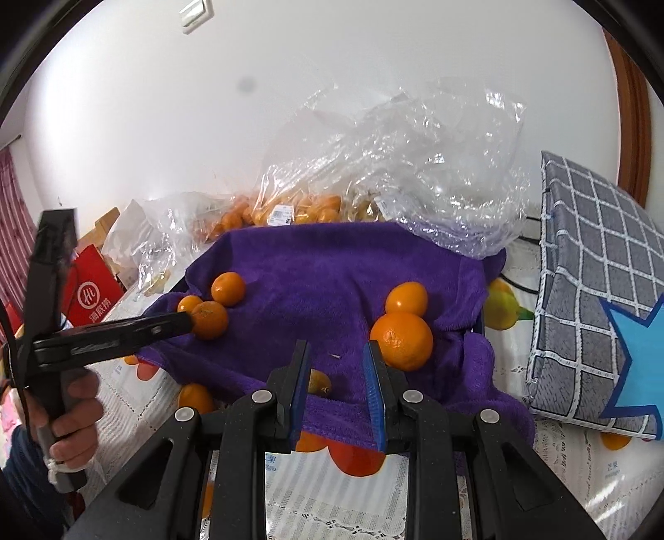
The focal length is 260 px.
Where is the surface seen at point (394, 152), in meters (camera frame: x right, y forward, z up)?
(0.073, 0.293, 0.168)

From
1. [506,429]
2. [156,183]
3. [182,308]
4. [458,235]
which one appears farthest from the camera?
[156,183]

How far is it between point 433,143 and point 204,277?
12.96 inches

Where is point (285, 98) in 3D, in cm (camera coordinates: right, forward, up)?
(-9.3, 36.6, 33.2)

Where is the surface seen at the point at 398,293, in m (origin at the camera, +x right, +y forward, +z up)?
(0.048, 0.196, -0.008)

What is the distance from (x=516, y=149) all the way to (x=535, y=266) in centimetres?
12.5

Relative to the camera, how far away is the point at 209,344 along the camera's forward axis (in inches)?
9.13

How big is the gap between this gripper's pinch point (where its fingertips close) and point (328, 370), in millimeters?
65

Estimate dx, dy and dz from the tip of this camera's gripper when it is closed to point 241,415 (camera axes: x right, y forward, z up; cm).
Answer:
(-3.1, -6.1, -0.5)

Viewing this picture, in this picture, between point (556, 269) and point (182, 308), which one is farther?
point (182, 308)

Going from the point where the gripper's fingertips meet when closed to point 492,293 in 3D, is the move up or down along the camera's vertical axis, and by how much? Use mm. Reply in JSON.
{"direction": "up", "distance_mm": 27}

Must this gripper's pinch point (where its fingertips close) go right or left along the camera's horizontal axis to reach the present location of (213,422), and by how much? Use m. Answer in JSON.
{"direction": "left", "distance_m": 0.042}

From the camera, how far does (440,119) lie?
0.632 ft

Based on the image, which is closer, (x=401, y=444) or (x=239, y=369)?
(x=401, y=444)

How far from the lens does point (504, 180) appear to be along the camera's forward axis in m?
0.198

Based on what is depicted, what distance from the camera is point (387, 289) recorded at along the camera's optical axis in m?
0.239

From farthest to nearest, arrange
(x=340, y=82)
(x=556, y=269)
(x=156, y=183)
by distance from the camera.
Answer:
(x=156, y=183) → (x=340, y=82) → (x=556, y=269)

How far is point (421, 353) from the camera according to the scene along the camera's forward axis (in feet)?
0.494

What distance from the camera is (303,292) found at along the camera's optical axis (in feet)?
0.871

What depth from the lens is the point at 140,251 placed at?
0.486 meters

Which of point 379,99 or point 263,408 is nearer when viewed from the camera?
point 263,408

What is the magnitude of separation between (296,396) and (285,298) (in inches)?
7.38

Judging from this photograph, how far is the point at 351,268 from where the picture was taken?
277 mm

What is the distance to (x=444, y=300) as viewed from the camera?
0.692ft

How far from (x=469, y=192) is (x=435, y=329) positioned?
6.16 inches

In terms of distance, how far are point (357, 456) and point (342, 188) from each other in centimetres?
34.5

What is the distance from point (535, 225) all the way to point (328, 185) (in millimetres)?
307
